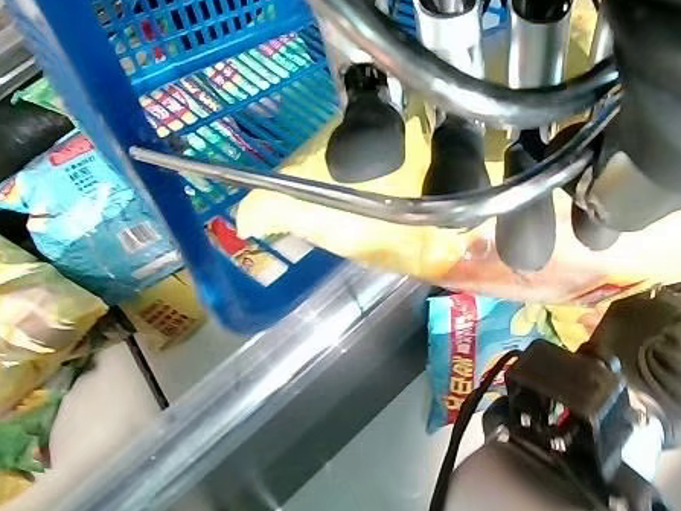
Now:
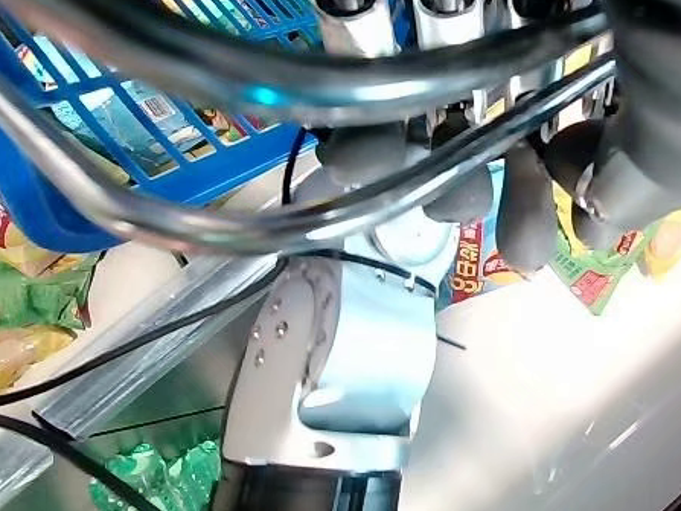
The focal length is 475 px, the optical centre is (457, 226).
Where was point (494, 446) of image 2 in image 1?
out of view
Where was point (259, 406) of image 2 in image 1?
out of view
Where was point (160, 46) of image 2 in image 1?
moved
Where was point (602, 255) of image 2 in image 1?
hidden
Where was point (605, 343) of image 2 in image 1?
hidden
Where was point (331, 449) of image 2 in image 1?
out of view
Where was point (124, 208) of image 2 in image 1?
moved
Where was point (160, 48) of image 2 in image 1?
moved
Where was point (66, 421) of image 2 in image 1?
out of view
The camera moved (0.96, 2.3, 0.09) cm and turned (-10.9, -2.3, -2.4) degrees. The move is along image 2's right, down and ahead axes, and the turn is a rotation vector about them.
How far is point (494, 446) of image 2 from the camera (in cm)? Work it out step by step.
In image 1: out of view, so can't triangulate
Estimated depth ≈ 51.7 cm
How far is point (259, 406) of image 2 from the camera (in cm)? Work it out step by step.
In image 1: out of view, so can't triangulate
Estimated depth ≈ 16.7 cm
